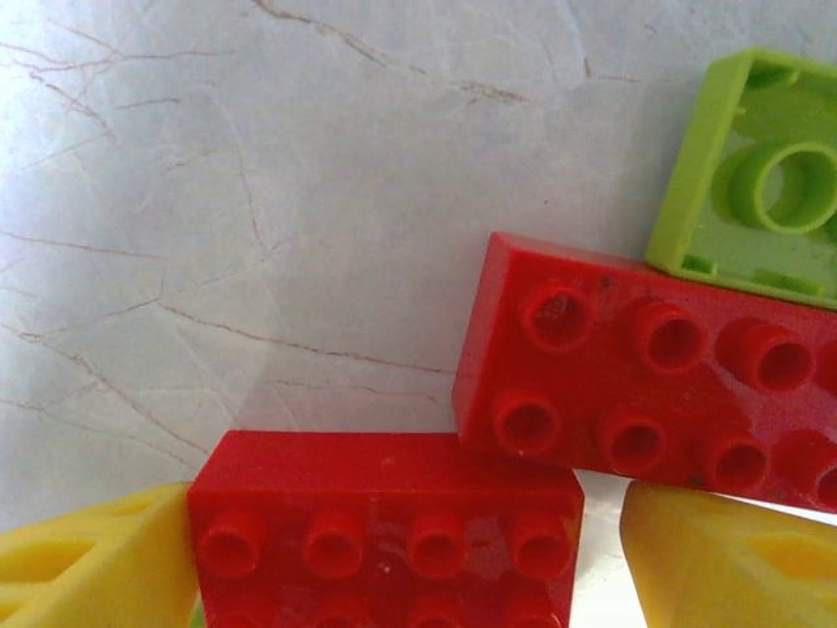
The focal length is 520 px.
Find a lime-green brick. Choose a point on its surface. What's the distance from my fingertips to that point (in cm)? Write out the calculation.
Where the fingertips would meet: pixel (415, 510), depth ≈ 9.3 cm
Lime-green brick: pixel (748, 221), depth ≈ 7.8 cm
Ahead = object depth - fingertip depth = 7.8 - 9.3 = -1.5 cm
Right of the fingertips ≈ 5.1 cm
Down from the fingertips ≈ -5.0 cm
Distance = √(ahead² + right² + down²) = √((-1.5)² + 5.1² + (-5.0)²) = 7.3 cm
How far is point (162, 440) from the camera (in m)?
0.099
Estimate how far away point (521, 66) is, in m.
0.081
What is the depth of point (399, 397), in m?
0.097
